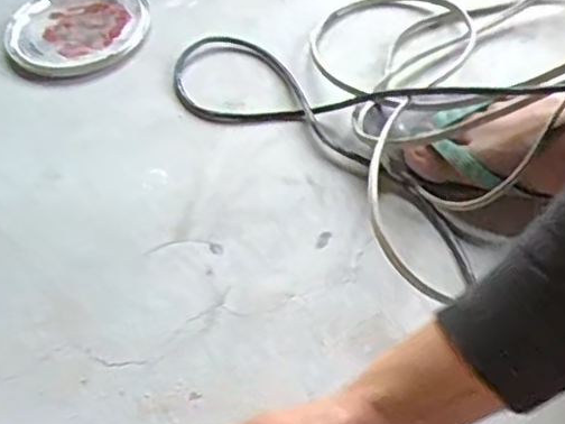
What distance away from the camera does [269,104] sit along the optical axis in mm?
665

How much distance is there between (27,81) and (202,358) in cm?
36.0

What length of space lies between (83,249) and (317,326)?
0.20 m

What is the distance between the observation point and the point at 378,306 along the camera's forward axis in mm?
538

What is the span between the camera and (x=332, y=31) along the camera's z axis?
0.71 m

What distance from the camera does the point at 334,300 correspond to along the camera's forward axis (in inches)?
21.41

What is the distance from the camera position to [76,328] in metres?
0.54

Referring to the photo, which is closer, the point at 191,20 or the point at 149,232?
the point at 149,232

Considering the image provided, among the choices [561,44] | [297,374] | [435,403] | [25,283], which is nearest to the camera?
[435,403]

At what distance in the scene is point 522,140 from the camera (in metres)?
0.56

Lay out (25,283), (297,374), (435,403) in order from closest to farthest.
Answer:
(435,403) → (297,374) → (25,283)

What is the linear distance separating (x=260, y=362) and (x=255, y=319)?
0.115 ft

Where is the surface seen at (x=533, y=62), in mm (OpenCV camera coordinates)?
(241, -144, 686)

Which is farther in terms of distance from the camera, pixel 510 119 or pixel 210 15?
pixel 210 15

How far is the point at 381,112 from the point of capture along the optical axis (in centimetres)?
60.5

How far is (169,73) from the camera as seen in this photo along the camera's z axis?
2.303 ft

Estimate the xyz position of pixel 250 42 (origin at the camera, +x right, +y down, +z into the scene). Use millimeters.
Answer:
(-33, -177, 742)

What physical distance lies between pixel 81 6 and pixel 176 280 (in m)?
0.37

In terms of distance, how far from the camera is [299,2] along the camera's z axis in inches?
30.53

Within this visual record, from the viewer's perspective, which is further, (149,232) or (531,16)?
(531,16)

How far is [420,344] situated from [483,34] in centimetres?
41.2

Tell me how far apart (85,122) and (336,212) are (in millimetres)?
252

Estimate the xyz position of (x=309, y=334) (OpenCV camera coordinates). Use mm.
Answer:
(20, 90, 527)
